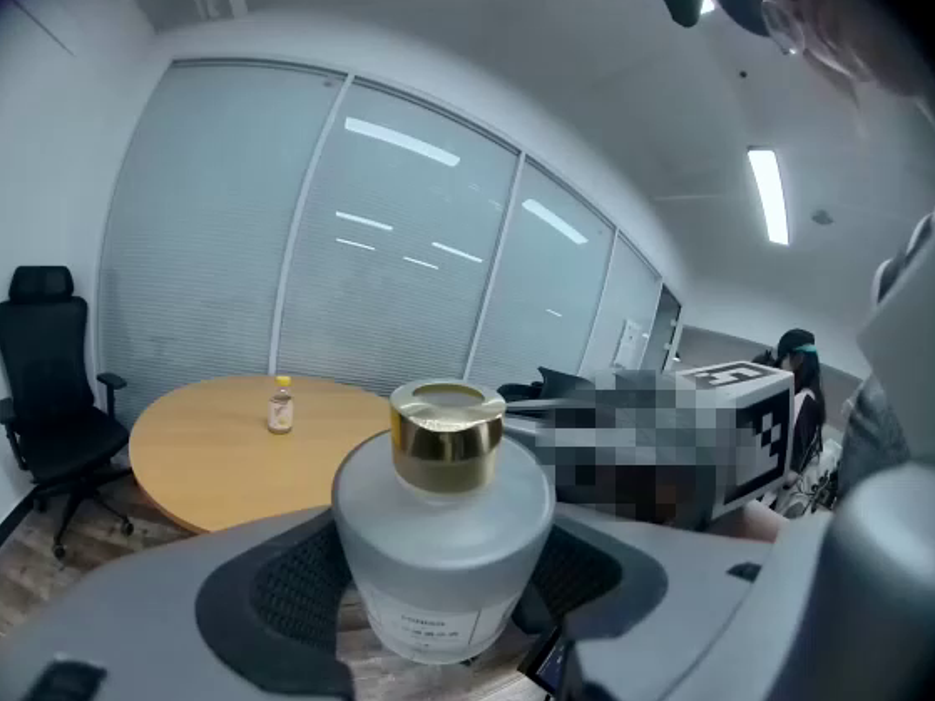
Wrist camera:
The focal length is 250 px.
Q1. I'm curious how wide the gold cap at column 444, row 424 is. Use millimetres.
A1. 24 millimeters

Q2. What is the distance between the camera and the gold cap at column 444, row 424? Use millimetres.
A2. 50 millimeters

